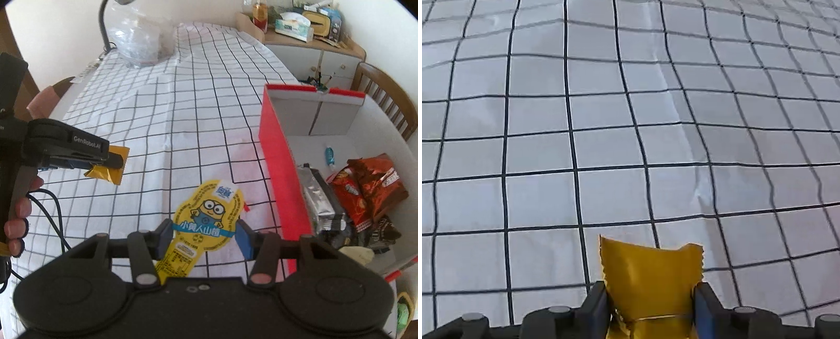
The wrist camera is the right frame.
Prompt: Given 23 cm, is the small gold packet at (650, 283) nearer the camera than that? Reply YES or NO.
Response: YES

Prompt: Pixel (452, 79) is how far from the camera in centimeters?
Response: approx. 28.7 cm

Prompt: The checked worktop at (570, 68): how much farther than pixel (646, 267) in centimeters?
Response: approx. 17.6 cm

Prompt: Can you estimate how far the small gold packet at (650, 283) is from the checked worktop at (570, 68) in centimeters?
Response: approx. 22.6 cm

